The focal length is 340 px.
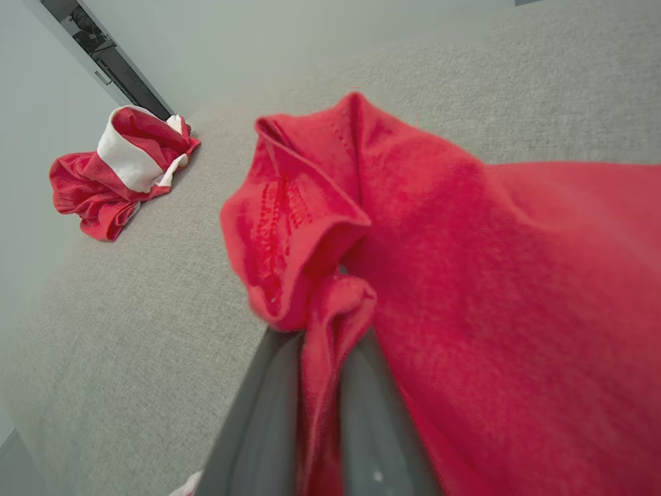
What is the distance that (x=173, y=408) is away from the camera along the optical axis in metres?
0.177

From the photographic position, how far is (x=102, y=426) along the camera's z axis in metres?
0.199

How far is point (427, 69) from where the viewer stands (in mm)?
259

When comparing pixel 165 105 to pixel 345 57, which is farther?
pixel 165 105

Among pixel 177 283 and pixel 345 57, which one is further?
pixel 345 57

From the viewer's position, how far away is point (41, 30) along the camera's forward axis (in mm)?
644

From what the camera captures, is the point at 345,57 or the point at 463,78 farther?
the point at 345,57

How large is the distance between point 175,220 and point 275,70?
63.1 cm

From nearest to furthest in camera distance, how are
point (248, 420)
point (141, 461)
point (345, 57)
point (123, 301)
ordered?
1. point (248, 420)
2. point (141, 461)
3. point (123, 301)
4. point (345, 57)

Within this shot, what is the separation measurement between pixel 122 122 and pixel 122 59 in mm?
856

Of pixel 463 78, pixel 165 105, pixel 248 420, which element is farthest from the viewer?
pixel 165 105

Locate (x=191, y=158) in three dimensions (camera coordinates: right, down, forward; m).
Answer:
(-0.153, -0.099, 0.365)

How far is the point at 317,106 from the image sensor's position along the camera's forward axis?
29.7cm

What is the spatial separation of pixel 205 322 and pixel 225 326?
0.060 feet

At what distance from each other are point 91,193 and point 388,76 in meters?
0.336

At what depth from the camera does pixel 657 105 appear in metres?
0.152

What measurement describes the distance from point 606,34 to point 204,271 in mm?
282

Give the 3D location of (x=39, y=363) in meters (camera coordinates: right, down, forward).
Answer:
(-0.258, 0.103, 0.279)

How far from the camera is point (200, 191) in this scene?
0.981 feet

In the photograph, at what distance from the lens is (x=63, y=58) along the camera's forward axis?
26.81 inches

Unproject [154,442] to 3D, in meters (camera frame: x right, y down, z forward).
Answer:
(-0.093, 0.104, 0.173)

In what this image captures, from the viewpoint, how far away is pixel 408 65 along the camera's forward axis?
0.279 meters

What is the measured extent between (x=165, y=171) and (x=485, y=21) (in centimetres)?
31.9
